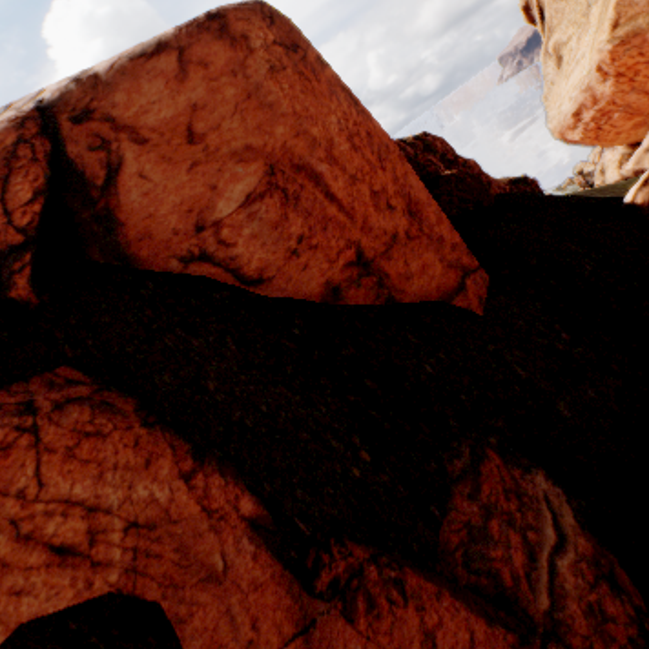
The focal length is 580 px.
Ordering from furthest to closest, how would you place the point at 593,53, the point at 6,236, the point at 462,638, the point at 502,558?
the point at 593,53 > the point at 6,236 > the point at 502,558 > the point at 462,638

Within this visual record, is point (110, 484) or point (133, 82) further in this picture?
point (133, 82)

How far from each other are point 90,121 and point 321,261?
3.17m

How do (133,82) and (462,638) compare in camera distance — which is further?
(133,82)

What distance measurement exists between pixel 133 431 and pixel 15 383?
138 cm

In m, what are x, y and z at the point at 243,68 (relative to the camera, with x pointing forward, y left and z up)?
(6.83, 0.98, 3.12)

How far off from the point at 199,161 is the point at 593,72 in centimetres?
2654

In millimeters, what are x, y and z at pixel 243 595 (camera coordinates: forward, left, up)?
(5086, 649, -2179)

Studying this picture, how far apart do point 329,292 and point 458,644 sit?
3.68m

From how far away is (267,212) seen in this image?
6630 mm

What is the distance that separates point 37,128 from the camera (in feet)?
21.8

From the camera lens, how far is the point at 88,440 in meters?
5.44

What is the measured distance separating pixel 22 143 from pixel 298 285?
3437 millimetres

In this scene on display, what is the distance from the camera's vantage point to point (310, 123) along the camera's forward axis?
6767mm

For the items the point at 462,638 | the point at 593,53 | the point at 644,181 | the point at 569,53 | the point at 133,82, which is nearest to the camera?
the point at 462,638

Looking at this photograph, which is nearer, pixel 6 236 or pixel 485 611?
pixel 485 611

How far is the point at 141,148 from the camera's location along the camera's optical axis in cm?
671

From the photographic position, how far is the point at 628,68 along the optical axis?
2502cm

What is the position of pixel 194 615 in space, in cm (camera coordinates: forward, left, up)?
(507, 104, -232)

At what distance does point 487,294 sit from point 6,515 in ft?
18.5

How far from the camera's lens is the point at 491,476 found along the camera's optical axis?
6.01m

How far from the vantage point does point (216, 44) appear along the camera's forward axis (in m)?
6.91

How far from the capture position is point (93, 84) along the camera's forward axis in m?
6.89
